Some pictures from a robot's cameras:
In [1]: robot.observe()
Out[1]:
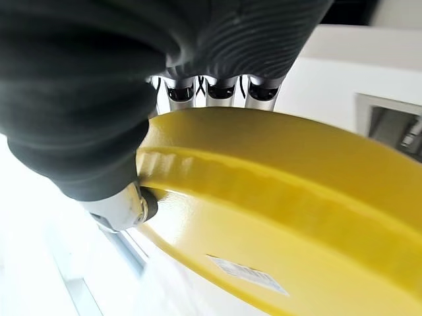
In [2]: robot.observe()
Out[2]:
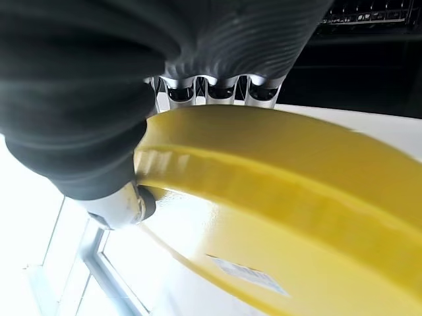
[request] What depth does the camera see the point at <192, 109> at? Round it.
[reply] 4 inches
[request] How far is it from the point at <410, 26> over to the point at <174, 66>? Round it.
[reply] 16 inches
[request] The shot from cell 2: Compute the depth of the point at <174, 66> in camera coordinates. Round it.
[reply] 3 inches
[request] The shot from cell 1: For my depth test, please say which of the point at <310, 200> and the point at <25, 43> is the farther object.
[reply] the point at <310, 200>
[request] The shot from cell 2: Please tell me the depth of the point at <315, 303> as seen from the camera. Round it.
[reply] 8 inches
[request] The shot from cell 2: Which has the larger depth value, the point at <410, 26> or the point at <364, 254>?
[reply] the point at <410, 26>
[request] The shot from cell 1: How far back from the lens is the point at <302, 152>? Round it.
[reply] 3 inches
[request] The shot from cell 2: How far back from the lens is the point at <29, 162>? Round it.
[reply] 3 inches
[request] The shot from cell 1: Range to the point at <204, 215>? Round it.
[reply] 6 inches
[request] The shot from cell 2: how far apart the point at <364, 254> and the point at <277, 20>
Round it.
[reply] 3 inches
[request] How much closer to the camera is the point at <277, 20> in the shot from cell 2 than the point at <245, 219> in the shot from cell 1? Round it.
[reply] 3 inches
